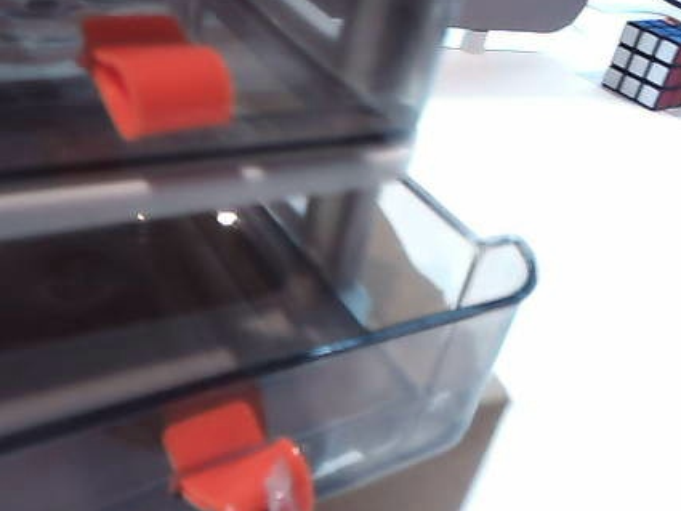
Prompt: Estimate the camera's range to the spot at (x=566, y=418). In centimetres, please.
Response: 30.7 centimetres

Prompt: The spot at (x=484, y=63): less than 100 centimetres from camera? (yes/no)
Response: Yes

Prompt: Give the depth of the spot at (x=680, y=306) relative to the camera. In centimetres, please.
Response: 39.5 centimetres

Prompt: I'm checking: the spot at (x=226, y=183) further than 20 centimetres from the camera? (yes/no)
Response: No

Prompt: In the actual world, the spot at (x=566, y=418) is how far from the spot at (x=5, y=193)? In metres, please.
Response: 0.260 metres

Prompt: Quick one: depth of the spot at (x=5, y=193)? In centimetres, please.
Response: 10.4 centimetres

